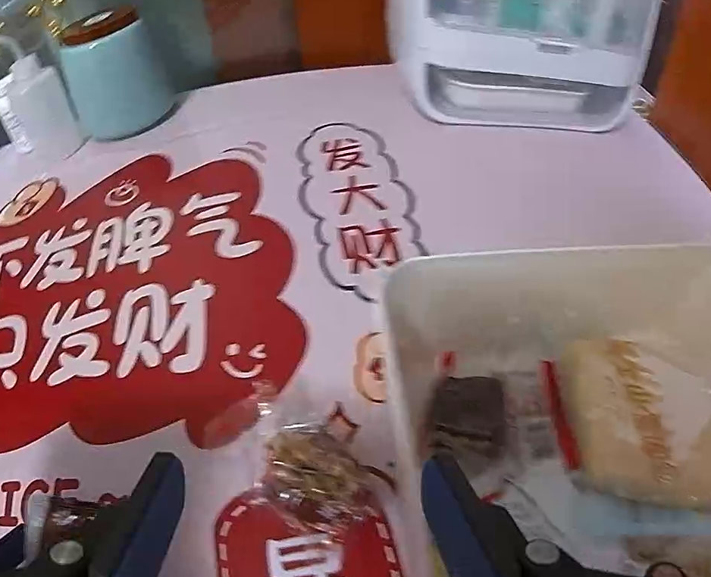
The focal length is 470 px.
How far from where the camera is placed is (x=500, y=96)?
414 mm

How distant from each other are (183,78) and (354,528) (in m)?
0.583

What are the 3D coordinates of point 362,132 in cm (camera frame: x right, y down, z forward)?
(0.9, -15.2, 43.4)

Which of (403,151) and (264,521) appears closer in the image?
(264,521)

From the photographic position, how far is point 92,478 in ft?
0.742

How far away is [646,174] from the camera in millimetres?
415

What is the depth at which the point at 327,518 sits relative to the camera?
0.206 meters

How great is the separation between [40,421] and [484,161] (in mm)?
419

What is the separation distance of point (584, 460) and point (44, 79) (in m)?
0.558

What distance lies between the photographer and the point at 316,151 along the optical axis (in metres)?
0.416

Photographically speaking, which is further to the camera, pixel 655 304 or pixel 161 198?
pixel 161 198

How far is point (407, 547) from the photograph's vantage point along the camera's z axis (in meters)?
0.211

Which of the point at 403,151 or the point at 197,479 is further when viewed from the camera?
the point at 403,151

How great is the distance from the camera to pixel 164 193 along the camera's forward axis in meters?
0.384

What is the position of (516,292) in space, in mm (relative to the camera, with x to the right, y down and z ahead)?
(85, 1, 234)

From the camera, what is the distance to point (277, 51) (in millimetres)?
545

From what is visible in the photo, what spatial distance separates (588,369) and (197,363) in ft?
0.759
